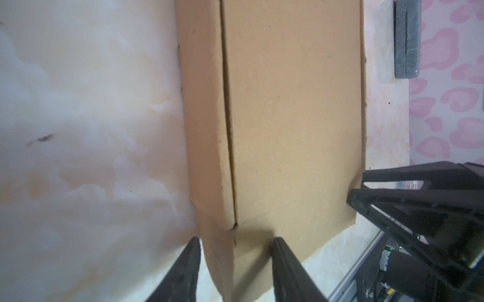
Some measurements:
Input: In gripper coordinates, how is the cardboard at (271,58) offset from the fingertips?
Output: right 2.0 cm / up 8.9 cm / forward 3.8 cm
